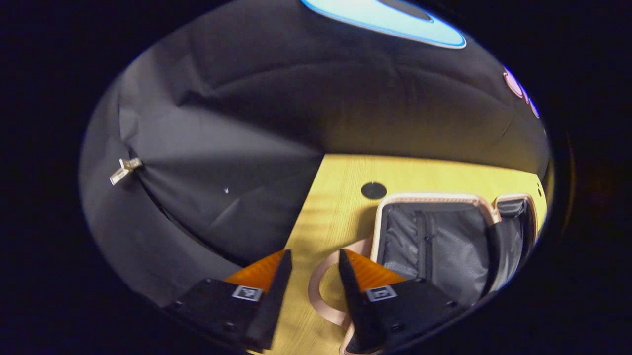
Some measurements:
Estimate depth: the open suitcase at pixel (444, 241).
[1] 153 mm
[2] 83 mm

1

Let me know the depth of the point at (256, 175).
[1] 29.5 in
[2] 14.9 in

2

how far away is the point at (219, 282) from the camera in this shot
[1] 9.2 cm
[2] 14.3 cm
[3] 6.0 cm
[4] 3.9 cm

3

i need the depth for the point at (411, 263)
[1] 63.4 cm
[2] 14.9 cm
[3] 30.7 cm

2

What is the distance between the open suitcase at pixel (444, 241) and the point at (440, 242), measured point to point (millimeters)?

8 mm

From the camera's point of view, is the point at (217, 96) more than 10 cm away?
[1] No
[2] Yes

2

